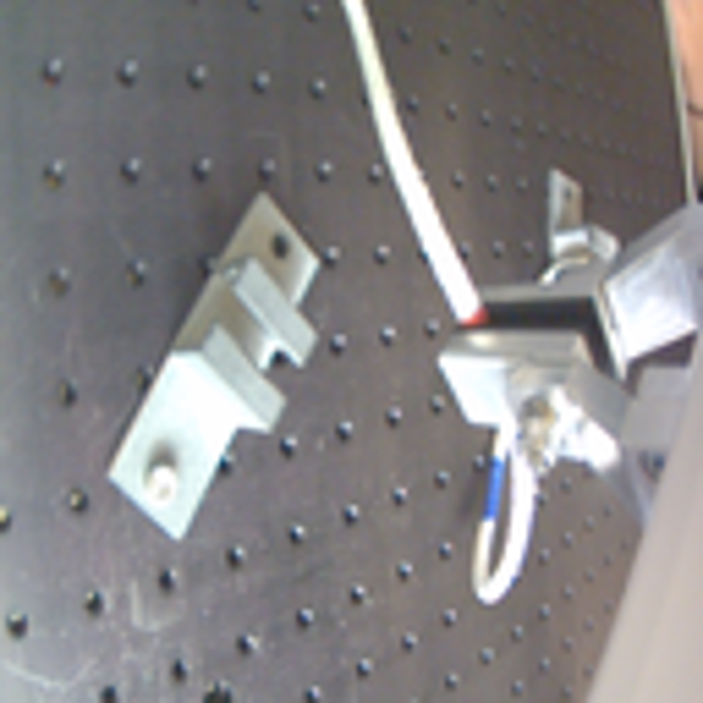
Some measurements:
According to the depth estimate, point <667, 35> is 42.9 centimetres from the camera.
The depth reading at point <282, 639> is 19.9 centimetres.
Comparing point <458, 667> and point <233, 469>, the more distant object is point <458, 667>.
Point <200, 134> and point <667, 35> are 43.7 centimetres apart.
